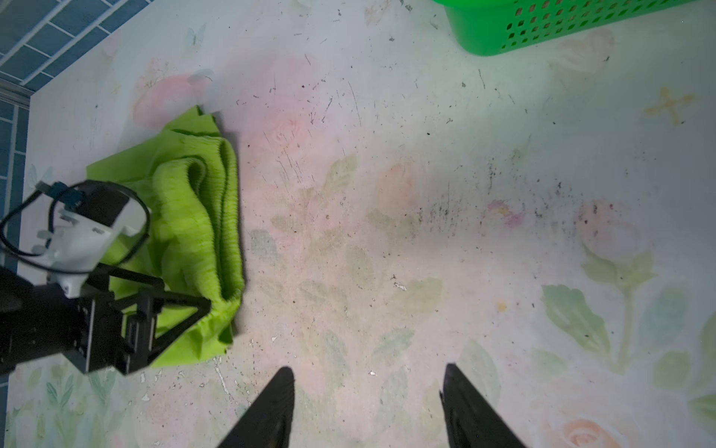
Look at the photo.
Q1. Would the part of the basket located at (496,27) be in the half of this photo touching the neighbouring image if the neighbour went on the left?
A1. no

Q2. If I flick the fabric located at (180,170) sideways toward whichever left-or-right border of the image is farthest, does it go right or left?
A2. right

